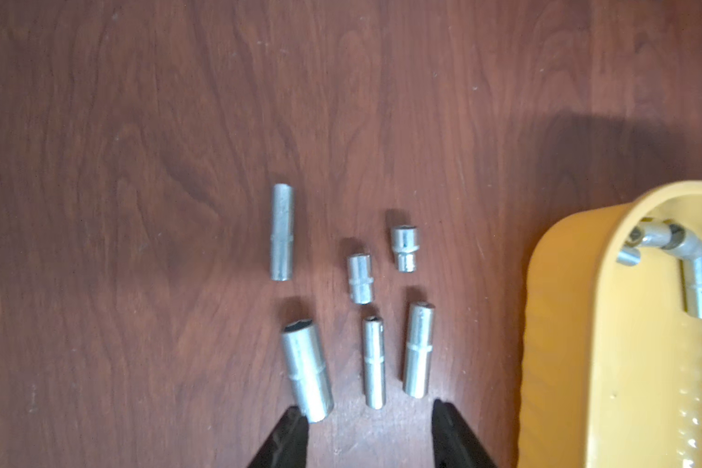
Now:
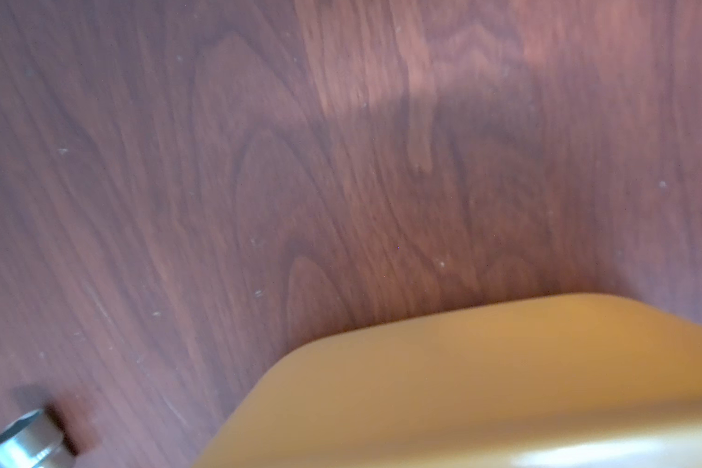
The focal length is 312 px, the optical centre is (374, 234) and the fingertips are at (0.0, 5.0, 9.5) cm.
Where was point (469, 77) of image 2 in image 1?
[646, 121]
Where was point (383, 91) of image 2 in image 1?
[615, 115]
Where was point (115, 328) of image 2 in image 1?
[464, 187]
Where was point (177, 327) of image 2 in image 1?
[497, 197]
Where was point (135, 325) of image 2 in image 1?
[476, 189]
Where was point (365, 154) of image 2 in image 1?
[603, 139]
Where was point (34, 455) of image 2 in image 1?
[413, 246]
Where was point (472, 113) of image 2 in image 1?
[644, 135]
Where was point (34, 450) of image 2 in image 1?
[415, 243]
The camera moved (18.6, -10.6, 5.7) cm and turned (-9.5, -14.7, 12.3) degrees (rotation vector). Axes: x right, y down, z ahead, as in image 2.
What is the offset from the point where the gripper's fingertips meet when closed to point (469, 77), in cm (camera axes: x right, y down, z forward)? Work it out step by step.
Same point in image 1: (646, 121)
Lens distortion: small
Without the rotation = (646, 121) rotated by (9.5, 14.7, -12.3) degrees = (826, -93)
Shift in x = 826 − 469 = 357 px
Pixels from centre = 826 − 374 = 452 px
Depth = (focal length × move right − pixels from centre × move ahead) ÷ shift = (312 × 18.6 − 452 × 5.7) ÷ 357 = (5803.2 − 2576.4) ÷ 357 = 3226.8 ÷ 357 = 9.0 cm
Right of the camera ≈ 2.8 cm
Down from the camera ≈ -4.3 cm
From the fingertips = (right, down, depth) − fingertips = (2.8, -4.3, 9.0) − (0.0, 5.0, 9.5) = (2.8, -9.3, -0.5) cm
Would the fingertips close on that exact spot? no
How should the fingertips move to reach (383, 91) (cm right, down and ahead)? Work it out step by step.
Same point in image 1: (615, 115)
Lens distortion: small
Without the rotation = (615, 115) rotated by (9.5, 14.7, -12.3) degrees = (767, -81)
Shift in x = 767 − 383 = 384 px
Pixels from centre = 767 − 374 = 393 px
Depth = (focal length × move right − pixels from centre × move ahead) ÷ shift = (312 × 18.6 − 393 × 5.7) ÷ 384 = (5803.2 − 2240.1) ÷ 384 = 3563.1 ÷ 384 = 9.3 cm
Right of the camera ≈ 0.3 cm
Down from the camera ≈ -4.0 cm
From the fingertips = (right, down, depth) − fingertips = (0.3, -4.0, 9.3) − (0.0, 5.0, 9.5) = (0.3, -9.0, -0.2) cm
Would the fingertips close on that exact spot? no
